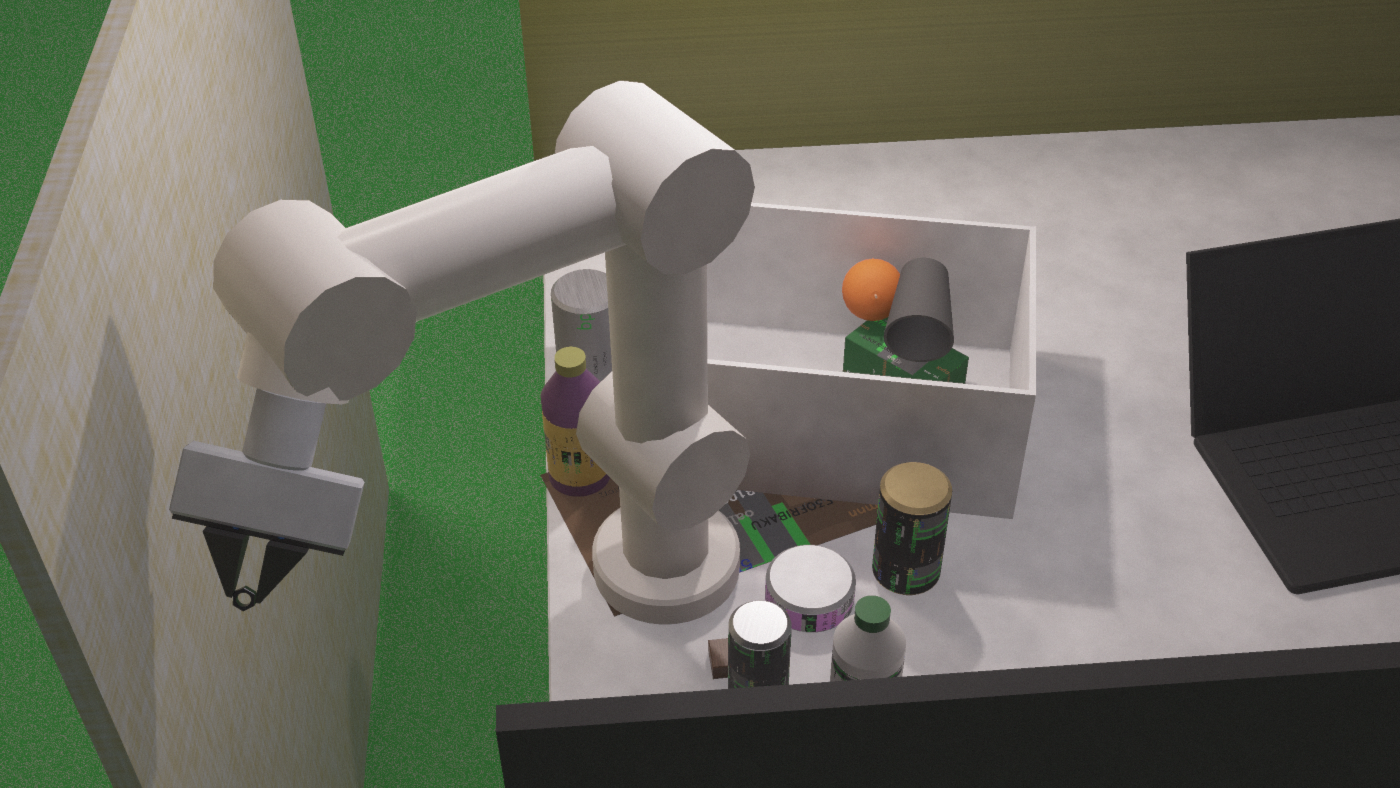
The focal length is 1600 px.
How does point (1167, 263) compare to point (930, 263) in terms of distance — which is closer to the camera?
point (930, 263)

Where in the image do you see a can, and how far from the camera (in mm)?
(583, 318), 1679 mm

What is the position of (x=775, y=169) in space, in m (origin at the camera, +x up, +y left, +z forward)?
(0.287, -0.096, 2.044)

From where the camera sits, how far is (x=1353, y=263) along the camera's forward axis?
5.423ft

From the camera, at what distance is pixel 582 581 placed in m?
1.55

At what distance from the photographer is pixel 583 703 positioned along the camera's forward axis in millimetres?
1004

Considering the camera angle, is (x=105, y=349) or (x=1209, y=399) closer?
(x=105, y=349)

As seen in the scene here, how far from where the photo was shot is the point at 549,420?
156.7 centimetres

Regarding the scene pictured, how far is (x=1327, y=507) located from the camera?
159.4 cm

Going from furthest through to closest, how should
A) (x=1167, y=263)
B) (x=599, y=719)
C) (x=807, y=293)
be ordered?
(x=1167, y=263) > (x=807, y=293) > (x=599, y=719)

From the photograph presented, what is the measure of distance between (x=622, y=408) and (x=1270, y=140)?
1130 millimetres

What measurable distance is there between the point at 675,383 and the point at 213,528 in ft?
1.27

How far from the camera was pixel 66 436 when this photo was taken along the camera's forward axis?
104.2 cm

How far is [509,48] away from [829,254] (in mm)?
1872

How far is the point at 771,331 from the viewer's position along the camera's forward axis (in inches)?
71.19

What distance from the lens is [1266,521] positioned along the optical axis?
1581 millimetres

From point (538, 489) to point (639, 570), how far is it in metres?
0.99

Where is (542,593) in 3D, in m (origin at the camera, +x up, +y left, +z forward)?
(-0.289, 0.229, 2.322)
